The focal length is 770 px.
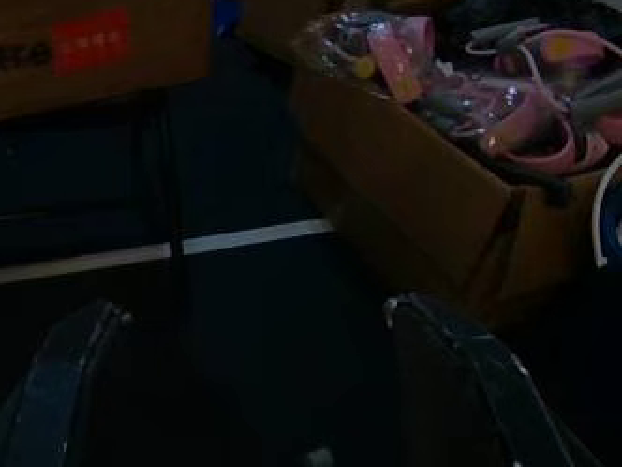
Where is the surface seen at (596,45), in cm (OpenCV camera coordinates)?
(38.1, -25.4, 109.5)

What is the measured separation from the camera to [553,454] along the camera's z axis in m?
0.078

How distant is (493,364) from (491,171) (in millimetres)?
966

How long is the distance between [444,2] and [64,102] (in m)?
0.747

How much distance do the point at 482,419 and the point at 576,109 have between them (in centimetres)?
103.1

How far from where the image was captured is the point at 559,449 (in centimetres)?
7.9

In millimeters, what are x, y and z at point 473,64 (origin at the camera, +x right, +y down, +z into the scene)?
(239, -254, 1197)

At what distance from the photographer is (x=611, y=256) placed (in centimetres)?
97.7

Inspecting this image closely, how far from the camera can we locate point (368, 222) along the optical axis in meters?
1.246

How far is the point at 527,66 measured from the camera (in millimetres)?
1110

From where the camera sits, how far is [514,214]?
100.6 cm

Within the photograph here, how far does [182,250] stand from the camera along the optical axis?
1.199 m

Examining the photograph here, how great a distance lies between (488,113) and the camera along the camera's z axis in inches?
41.63

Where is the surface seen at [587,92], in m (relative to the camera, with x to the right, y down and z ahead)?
(0.358, -0.185, 1.065)

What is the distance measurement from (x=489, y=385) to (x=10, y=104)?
851 millimetres

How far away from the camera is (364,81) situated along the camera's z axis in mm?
1125
